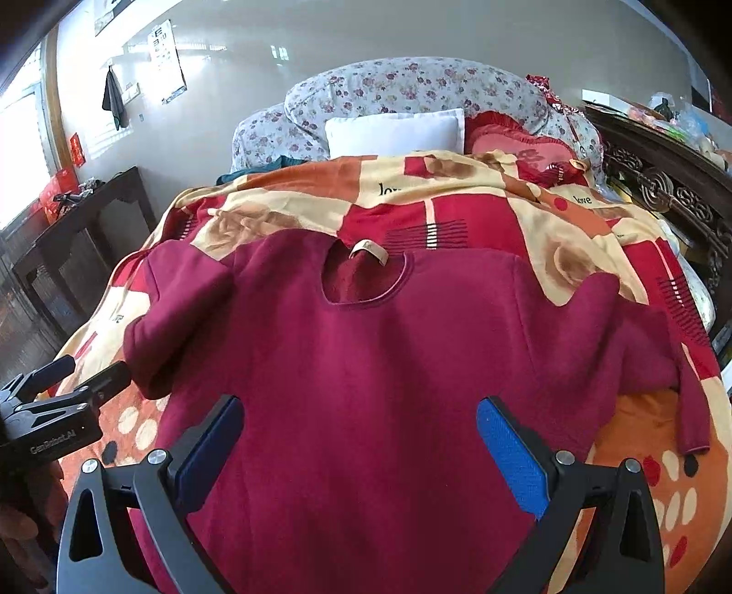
At which pixel can you see the sweater, and how far away, in centimetres? Not visible? Then just say 'unknown'. (389,355), 20.0 centimeters
